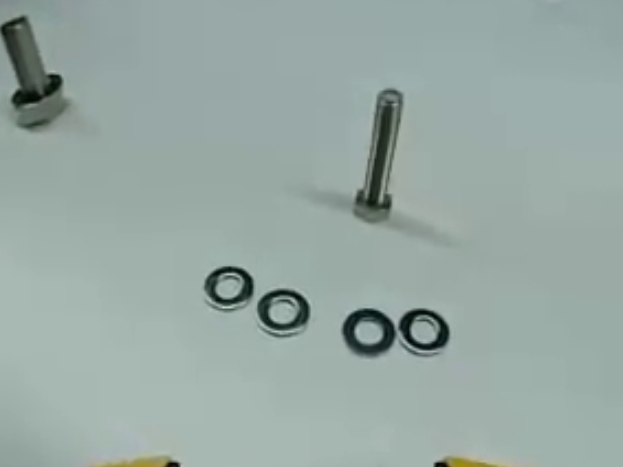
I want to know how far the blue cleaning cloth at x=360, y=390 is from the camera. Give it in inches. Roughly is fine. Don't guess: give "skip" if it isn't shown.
skip
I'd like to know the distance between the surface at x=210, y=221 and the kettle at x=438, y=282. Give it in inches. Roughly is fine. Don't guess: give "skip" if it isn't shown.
skip
